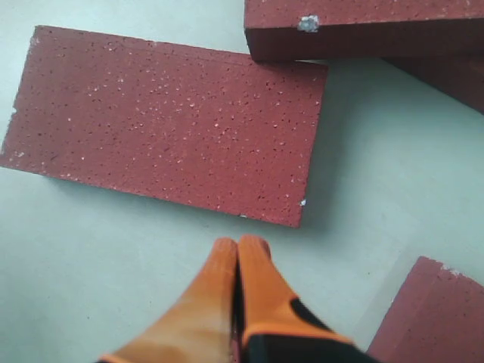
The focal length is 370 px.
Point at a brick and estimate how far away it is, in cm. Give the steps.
Position in the image: (180, 124)
Edges: (19, 88), (312, 147)
Span in the image = sqrt((312 - 19)^2 + (147 - 88)^2) = 299 px
Actual span ≈ 22.9 cm
Depth = focal length * actual span / span in the image = 370 * 22.9 / 299 = 28.3 cm
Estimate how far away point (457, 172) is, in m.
0.291
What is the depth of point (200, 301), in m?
0.079
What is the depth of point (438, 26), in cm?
21.8
